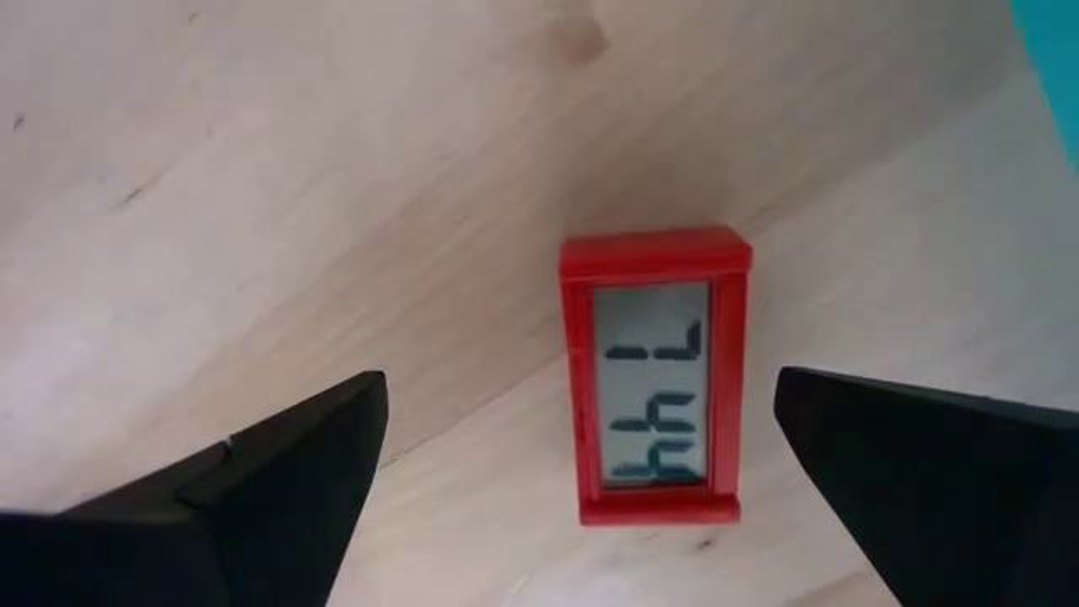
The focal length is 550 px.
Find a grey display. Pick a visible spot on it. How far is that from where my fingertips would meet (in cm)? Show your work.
Where the fingertips would meet: at (590, 395), depth: about 10.9 cm
Grey display: at (653, 380), depth: about 11.1 cm
Ahead = object depth - fingertip depth = 11.1 - 10.9 = 0.2 cm
Right of the fingertips: about 1.3 cm
Down from the fingertips: about -0.3 cm
Straight-line distance = sqrt(ahead^2 + right^2 + down^2) = sqrt(0.2^2 + 1.3^2 + (-0.3)^2) = 1.3 cm
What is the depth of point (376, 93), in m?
0.10
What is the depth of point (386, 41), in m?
0.10
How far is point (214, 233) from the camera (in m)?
0.12
